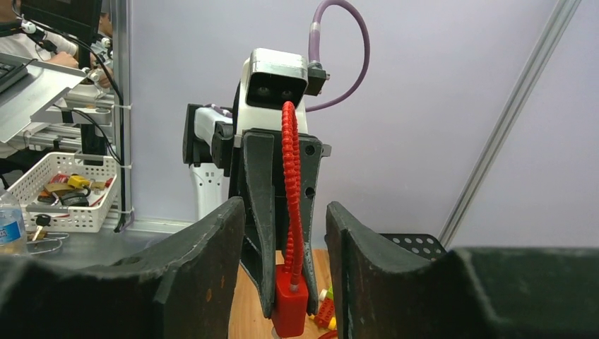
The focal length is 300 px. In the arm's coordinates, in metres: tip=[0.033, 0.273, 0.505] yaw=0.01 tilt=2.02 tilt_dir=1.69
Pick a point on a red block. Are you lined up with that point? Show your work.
Red block: at (287, 317)
Going straight down, the gripper lands at: (262, 303)
Error right in the picture ~ 0.016 m
Error up in the picture ~ -0.004 m
Picture right, in the arm's axes = (cos(yaw), sin(yaw)) = (cos(0.01), sin(0.01)) = (1.000, 0.010)
Picture up, in the arm's axes = (-sin(yaw), cos(yaw)) = (-0.010, 1.000)
Move = error right * picture right + error up * picture up = 0.016 * (1.000, 0.010) + (-0.004) * (-0.010, 1.000) = (0.016, -0.004) m
Goal = tip + move = (0.033, 0.273) + (0.016, -0.004) = (0.049, 0.269) m
Distance to move = sqrt(0.016**2 + (-0.004)**2) = 0.016 m
Lined up (within 0.02 m)? 0.016 < 0.02, so yes
